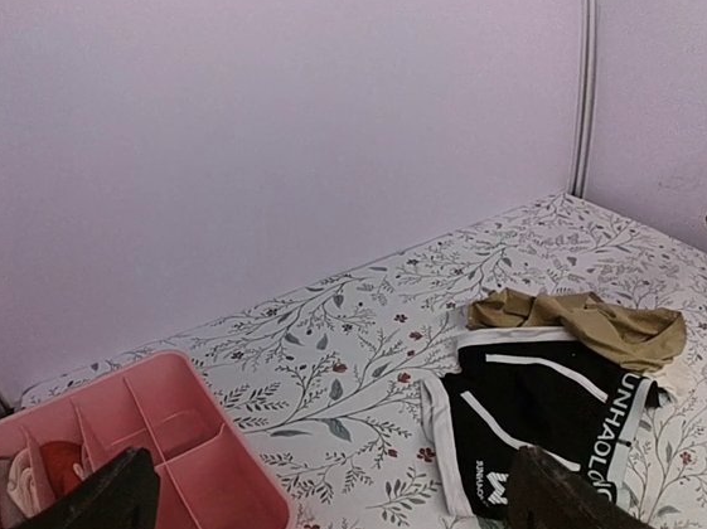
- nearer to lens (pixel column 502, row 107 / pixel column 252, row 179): Pixel column 252, row 179.
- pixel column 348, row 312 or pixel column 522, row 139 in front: Pixel column 348, row 312.
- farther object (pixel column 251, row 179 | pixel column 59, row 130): Pixel column 251, row 179.
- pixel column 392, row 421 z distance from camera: 41.1 cm.
